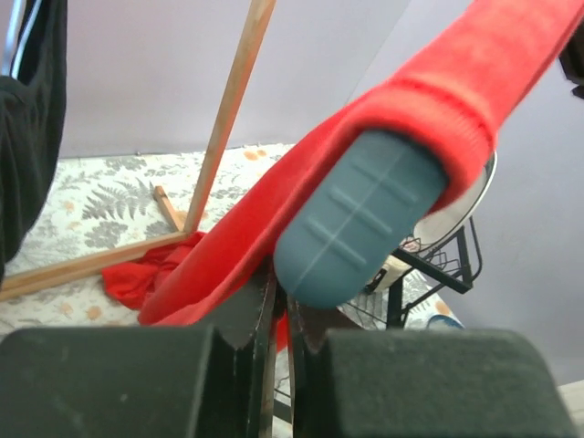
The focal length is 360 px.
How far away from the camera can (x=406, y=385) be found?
30mm

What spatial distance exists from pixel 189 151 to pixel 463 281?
0.642 metres

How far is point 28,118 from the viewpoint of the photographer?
0.239 metres

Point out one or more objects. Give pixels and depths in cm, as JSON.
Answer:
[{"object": "strap", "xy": [456, 92], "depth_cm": 8.8}]

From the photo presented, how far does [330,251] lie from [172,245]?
570 mm

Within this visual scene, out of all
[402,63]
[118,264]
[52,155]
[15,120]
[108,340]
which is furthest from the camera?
[402,63]

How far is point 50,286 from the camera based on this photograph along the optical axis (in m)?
0.517

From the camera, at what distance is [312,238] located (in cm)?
9.1

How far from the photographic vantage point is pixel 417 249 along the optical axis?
0.522 meters

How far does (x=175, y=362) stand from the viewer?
35 mm

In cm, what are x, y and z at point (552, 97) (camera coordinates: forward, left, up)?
(65.8, -49.8, 23.3)

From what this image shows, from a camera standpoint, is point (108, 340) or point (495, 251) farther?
point (495, 251)

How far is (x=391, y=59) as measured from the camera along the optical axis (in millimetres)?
901

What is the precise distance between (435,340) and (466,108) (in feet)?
0.241

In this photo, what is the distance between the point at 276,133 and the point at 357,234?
3.041 feet

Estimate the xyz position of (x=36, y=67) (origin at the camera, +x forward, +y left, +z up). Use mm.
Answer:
(266, 187, 116)

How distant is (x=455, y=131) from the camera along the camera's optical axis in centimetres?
8.5

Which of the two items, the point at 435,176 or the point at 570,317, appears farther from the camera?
the point at 570,317
